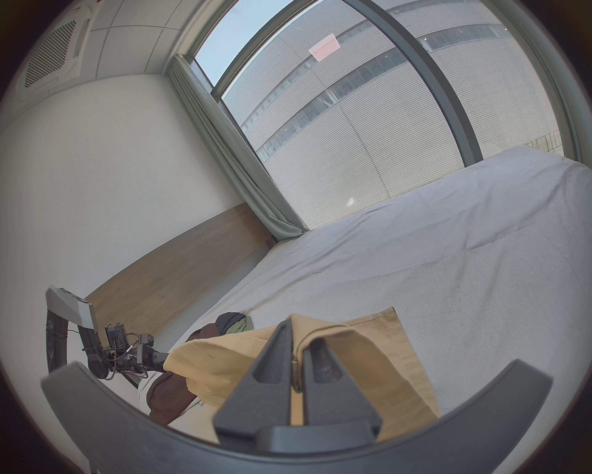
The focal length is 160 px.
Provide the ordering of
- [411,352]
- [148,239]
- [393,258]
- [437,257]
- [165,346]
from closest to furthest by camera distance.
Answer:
1. [411,352]
2. [437,257]
3. [393,258]
4. [165,346]
5. [148,239]

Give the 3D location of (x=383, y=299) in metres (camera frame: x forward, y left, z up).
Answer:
(0.313, -0.197, -0.136)

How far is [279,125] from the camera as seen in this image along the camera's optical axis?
1.07 m

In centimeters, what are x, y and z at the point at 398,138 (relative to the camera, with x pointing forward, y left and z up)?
(77.2, -63.0, 59.9)

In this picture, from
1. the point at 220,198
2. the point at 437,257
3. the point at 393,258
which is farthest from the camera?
the point at 220,198

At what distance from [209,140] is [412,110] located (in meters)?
1.52

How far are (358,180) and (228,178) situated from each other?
41.22 inches

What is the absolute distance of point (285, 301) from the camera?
1.753 ft

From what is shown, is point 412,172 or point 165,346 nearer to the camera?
point 165,346

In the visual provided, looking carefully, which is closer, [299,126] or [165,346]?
[165,346]

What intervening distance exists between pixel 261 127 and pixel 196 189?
0.72m

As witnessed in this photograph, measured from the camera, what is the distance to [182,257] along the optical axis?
2.866 feet

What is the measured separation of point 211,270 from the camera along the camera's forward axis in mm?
972

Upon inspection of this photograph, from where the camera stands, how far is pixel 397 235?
49.5 centimetres

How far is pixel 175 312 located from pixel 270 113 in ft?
4.98

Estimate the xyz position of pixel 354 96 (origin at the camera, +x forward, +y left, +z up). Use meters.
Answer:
(0.767, -0.375, 0.882)

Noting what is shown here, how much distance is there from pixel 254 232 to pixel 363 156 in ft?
3.30

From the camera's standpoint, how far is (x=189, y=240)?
0.94 meters

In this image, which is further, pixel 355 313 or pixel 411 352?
pixel 355 313

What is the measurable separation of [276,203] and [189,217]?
0.66 metres

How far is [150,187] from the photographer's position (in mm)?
843

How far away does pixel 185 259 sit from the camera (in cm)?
88.0

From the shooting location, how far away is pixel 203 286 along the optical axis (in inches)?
35.57
